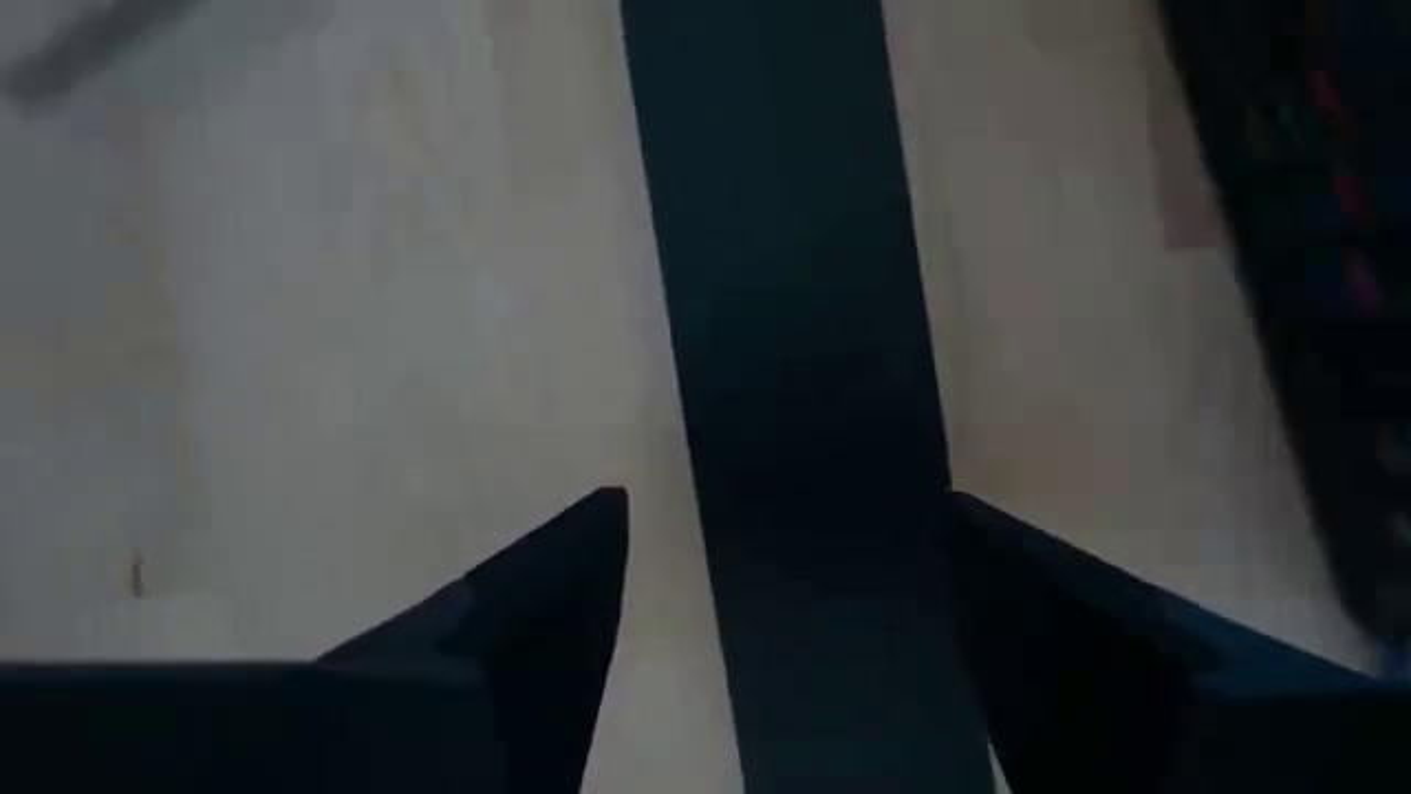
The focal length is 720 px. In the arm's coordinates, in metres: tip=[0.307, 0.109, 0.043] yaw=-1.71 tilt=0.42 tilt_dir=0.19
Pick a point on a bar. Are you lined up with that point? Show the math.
Bar: pixel (783, 356)
Going straight down, the gripper lands at: (787, 495)
Error right in the image ≈ -0.001 m
Error up in the image ≈ 0.029 m
Image right, in the arm's axes = (cos(yaw), sin(yaw)) = (cos(-1.71), sin(-1.71)) = (-0.139, -0.990)
Image up, in the arm's axes = (-sin(yaw), cos(yaw)) = (0.990, -0.139)
Move = error right × image right + error up × image up = -0.001 × (-0.139, -0.990) + 0.029 × (0.990, -0.139) = (0.029, -0.003) m
New position = tip + move = (0.307, 0.109) + (0.029, -0.003) = (0.336, 0.106) m
Length of the move = √(0.029² + (-0.003)²) = 0.029 m
Lined up (within 0.02 m)? 0.029 ≥ 0.02, so no
